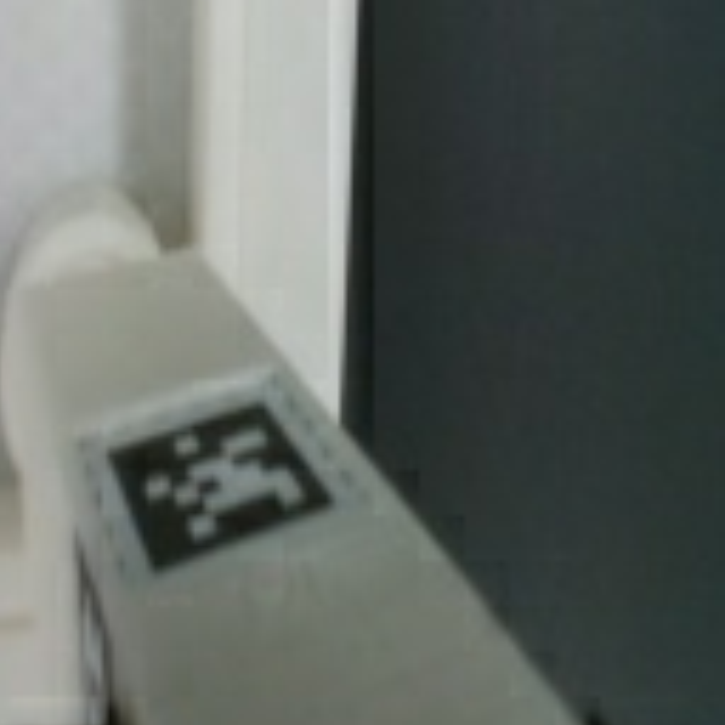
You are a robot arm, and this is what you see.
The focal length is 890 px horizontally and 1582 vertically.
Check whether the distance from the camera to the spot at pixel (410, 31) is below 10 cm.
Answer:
No
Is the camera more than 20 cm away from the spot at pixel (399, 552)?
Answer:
No
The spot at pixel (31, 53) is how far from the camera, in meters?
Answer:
Roughly 0.168 m from the viewpoint.
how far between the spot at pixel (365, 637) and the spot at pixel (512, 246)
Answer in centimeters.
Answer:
Around 13.4 cm.
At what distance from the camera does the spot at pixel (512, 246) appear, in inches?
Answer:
Estimated at 8.2 in.
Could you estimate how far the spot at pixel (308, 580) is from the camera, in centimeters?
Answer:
I'd say 8.8 cm.
